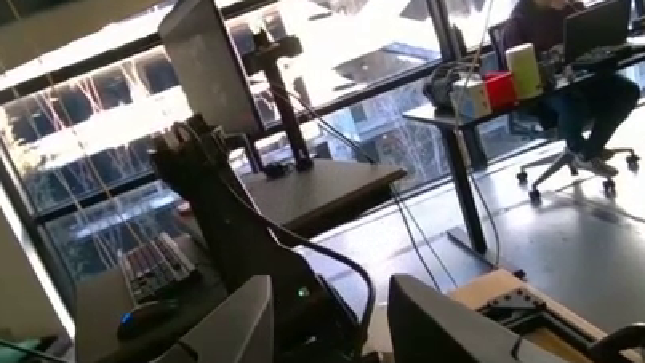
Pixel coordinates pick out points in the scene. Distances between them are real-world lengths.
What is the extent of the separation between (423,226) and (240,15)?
6.013 feet

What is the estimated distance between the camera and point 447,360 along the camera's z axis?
0.250ft

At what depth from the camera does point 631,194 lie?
2873 mm

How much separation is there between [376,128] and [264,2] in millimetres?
1142

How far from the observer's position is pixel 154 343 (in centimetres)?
92.3

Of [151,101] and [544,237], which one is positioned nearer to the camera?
[544,237]

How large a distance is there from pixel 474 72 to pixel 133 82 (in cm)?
218.8

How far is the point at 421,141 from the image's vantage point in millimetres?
3738

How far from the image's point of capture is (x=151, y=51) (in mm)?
3405

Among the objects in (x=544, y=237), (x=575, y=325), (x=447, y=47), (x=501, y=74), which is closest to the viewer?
(x=575, y=325)

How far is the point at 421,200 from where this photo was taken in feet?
12.190

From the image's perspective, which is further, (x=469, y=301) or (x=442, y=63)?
(x=442, y=63)

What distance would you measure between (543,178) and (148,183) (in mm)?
2568

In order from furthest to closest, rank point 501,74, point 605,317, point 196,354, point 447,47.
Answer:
1. point 447,47
2. point 501,74
3. point 605,317
4. point 196,354

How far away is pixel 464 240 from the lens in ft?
9.680

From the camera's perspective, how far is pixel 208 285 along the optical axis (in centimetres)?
106.3

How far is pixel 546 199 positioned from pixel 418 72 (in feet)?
4.020

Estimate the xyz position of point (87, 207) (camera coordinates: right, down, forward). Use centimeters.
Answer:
(-163.5, 17.7, 349.8)

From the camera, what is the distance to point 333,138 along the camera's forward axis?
3.643m

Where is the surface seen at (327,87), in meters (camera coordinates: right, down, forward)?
(0.029, -0.650, 3.632)

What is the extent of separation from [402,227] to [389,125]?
0.759 metres

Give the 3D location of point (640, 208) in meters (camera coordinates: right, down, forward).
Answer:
(1.602, 0.140, 2.695)

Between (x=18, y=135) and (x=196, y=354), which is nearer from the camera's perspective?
(x=196, y=354)
